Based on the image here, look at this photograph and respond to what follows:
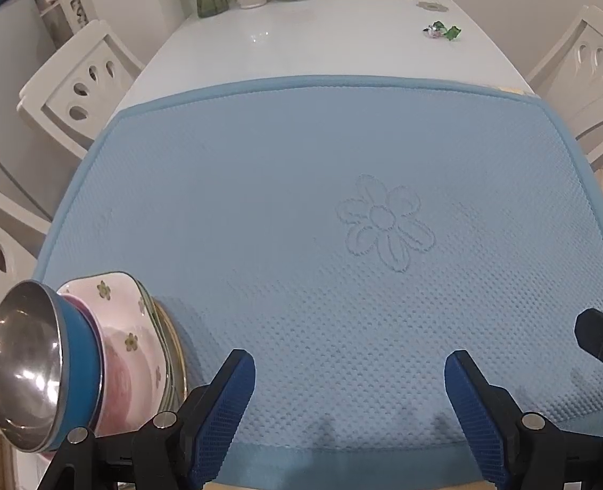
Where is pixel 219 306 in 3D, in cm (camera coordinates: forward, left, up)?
(28.4, 7.5, -5.3)

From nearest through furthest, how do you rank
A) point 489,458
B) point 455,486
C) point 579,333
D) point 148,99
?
point 489,458 → point 579,333 → point 455,486 → point 148,99

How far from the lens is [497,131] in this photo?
35.1 centimetres

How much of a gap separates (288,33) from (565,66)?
69.2cm

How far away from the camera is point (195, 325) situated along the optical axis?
27.7 centimetres

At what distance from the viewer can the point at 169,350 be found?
22.8 centimetres

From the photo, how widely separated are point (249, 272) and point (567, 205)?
1.180 ft

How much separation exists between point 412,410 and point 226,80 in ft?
1.75

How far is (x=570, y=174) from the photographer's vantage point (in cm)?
30.5

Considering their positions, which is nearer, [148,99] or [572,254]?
[572,254]

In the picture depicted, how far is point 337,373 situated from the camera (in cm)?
24.1

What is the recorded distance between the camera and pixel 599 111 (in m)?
0.45

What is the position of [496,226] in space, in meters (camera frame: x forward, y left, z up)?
(0.283, -0.192, 0.021)

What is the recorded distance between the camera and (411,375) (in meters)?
0.23

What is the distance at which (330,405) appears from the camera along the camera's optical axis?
22.8 centimetres

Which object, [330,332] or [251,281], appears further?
[251,281]

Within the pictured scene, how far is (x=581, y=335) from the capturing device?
0.317ft

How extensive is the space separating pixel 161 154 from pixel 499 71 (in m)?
0.57

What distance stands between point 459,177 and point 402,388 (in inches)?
8.97

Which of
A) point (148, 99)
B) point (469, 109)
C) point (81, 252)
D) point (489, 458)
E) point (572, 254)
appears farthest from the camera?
point (148, 99)

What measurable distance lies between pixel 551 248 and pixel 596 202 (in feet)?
0.40

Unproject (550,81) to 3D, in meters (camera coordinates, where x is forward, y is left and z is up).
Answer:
(0.609, -0.644, 0.468)

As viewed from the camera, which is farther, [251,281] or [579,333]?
[251,281]
